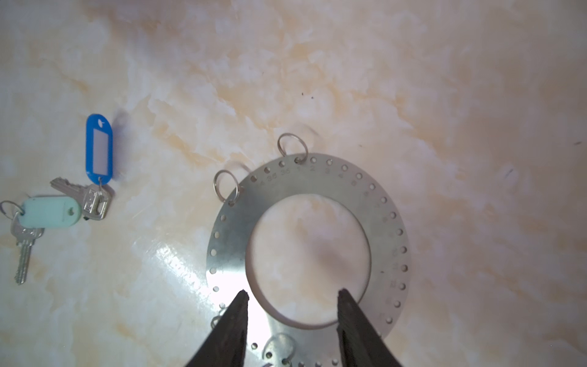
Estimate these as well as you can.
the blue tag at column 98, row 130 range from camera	5.9 inches
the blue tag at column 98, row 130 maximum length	1.9 inches
